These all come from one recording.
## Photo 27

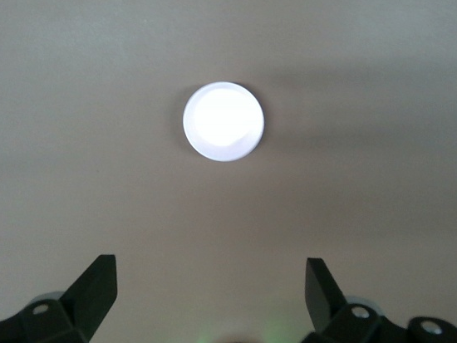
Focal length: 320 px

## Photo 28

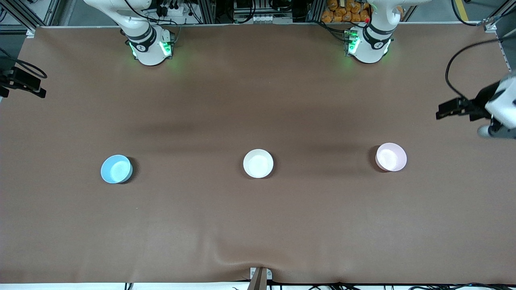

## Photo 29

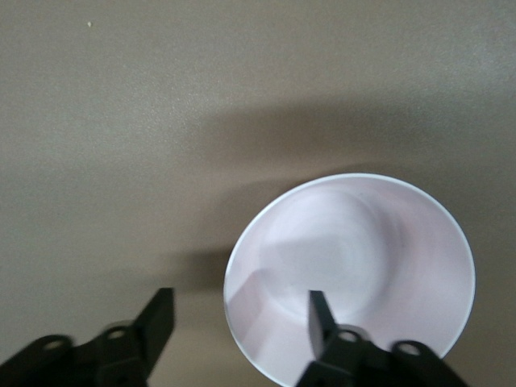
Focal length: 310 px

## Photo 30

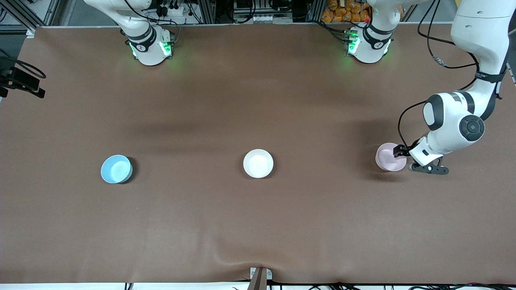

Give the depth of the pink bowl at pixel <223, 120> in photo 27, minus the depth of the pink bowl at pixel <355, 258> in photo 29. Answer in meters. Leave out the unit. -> 0.33
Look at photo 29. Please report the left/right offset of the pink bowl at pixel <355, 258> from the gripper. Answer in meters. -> 0.07 right
